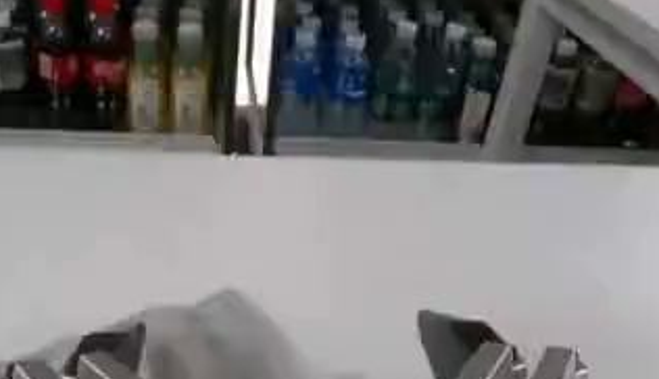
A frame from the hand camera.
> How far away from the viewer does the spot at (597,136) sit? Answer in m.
1.24 m
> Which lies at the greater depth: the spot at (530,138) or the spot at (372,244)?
the spot at (530,138)
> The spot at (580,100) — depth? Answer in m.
1.21 m
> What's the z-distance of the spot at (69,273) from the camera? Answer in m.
0.25 m
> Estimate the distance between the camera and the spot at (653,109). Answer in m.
1.22 m
